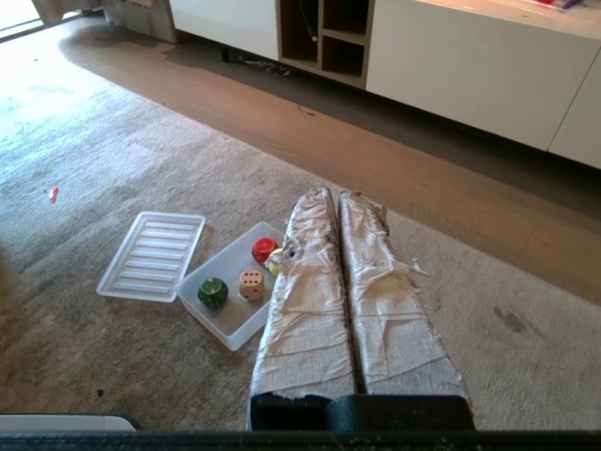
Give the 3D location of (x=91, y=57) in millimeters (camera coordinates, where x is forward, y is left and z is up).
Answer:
(1855, 974, 780)

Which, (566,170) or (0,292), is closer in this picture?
(0,292)

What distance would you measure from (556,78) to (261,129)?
2.911 feet

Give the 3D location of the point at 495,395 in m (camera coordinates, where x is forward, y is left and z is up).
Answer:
(0.770, -0.375, -0.328)

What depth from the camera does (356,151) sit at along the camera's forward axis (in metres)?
1.33

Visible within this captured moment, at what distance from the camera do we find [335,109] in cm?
151.6

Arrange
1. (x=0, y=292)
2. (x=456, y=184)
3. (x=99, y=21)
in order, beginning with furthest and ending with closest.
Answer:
(x=99, y=21) → (x=456, y=184) → (x=0, y=292)

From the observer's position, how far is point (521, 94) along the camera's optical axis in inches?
43.17

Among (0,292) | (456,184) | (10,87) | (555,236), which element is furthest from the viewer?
(10,87)

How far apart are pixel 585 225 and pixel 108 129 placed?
153.8cm

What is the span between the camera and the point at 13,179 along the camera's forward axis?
122.5cm

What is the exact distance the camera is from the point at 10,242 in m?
1.04

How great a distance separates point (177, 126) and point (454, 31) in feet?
3.09

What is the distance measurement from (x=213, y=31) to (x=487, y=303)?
148.0 centimetres

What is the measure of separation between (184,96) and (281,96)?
15.03 inches

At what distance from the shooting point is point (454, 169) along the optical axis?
4.147 feet

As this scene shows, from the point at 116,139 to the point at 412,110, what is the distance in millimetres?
1071

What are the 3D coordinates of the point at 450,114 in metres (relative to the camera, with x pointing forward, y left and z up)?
(1.256, -0.466, 0.344)

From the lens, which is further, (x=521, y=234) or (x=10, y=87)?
(x=10, y=87)

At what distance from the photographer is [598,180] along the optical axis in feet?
4.06

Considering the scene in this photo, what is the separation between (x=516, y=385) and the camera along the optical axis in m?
0.78

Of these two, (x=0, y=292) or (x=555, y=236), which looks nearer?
(x=0, y=292)

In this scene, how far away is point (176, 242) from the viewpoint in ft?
3.38
